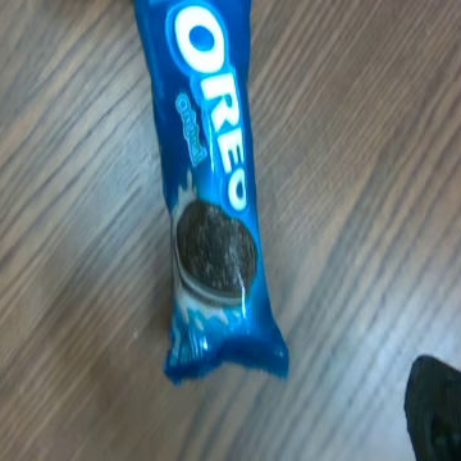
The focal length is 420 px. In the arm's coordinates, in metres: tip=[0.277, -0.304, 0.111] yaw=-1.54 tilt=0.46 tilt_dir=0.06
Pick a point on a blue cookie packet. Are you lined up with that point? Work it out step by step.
Blue cookie packet: at (195, 31)
Spot straight below the gripper: (180, 310)
Offset right in the picture ≈ 0.005 m
Offset up in the picture ≈ 0.117 m
Picture right, in the arm's axes = (cos(yaw), sin(yaw)) = (cos(-1.54), sin(-1.54)) = (0.031, -1.000)
Picture up, in the arm's axes = (-sin(yaw), cos(yaw)) = (1.000, 0.031)
Move = offset right × picture right + offset up × picture up = 0.005 × (0.031, -1.000) + 0.117 × (1.000, 0.031) = (0.117, -0.001) m
New position = tip + move = (0.277, -0.304) + (0.117, -0.001) = (0.394, -0.305) m
Length of the move = √(0.117² + (-0.001)²) = 0.117 m
Lined up (within 0.02 m)? 0.117 ≥ 0.02, so no
